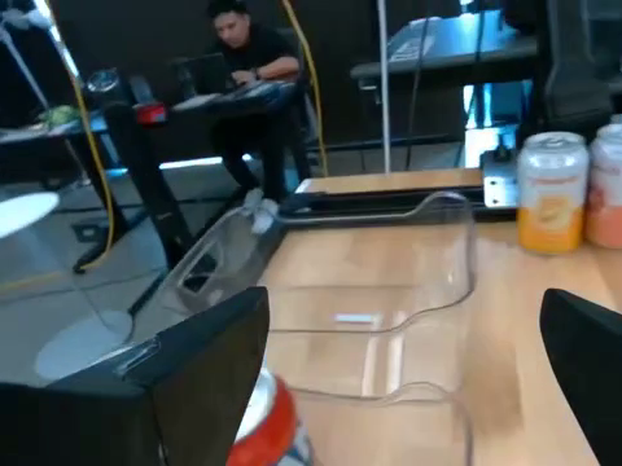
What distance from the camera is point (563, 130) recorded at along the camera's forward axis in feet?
1.389

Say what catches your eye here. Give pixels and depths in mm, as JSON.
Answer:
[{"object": "red can", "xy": [270, 427], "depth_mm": 204}, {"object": "table", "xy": [257, 96], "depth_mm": 1878}]

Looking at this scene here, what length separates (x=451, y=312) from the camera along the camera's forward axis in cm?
40.4

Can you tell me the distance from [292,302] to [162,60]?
3164 mm

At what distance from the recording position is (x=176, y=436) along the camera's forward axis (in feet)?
0.228

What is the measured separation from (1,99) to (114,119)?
95.79 inches

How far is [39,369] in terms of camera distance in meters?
1.811

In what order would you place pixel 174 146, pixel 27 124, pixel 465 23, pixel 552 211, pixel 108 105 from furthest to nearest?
pixel 174 146
pixel 27 124
pixel 108 105
pixel 465 23
pixel 552 211

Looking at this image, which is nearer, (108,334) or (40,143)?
(108,334)

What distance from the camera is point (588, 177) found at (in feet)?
1.348

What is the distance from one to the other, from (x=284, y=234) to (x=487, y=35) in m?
0.622

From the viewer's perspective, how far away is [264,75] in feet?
7.649

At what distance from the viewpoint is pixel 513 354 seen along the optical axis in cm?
34.3

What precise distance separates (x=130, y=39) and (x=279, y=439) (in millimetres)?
3516

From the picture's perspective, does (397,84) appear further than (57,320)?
No

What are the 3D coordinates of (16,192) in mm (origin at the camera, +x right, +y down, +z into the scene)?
(-2504, -348, 3839)

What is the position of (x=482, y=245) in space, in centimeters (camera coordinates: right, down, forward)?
(20.7, 1.5, 48.6)

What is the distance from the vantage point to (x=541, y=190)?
40.5cm
